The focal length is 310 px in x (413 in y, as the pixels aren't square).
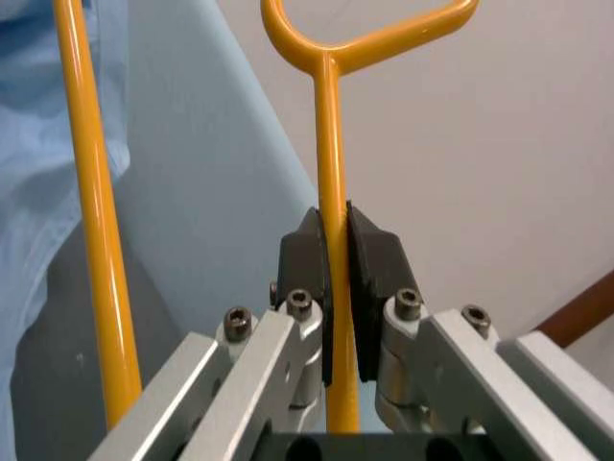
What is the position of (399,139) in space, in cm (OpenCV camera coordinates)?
(20.8, -15.3, 67.7)

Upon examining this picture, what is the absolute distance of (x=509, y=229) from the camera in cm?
65.0

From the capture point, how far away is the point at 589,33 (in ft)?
2.009

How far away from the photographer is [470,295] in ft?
2.166

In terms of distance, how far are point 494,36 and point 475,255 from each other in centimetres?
34.4

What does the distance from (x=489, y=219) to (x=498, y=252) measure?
0.054 meters

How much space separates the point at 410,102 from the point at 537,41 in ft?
0.869

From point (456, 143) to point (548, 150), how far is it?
0.599ft

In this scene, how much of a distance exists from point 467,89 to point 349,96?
0.248m

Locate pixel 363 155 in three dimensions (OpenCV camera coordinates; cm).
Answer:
(13.0, -13.0, 68.7)

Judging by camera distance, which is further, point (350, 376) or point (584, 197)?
point (584, 197)

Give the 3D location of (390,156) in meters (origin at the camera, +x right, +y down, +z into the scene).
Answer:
(0.189, -0.127, 0.680)

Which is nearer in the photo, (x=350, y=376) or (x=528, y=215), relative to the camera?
(x=350, y=376)

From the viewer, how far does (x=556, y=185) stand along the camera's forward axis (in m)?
0.638

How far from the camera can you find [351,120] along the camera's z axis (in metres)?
0.690

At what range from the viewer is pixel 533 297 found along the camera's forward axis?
64.5cm

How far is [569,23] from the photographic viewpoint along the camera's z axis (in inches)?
24.29

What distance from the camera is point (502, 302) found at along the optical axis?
25.66 inches

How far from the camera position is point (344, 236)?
127 millimetres

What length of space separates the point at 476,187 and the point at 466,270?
13.3 centimetres

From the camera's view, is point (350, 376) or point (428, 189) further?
point (428, 189)
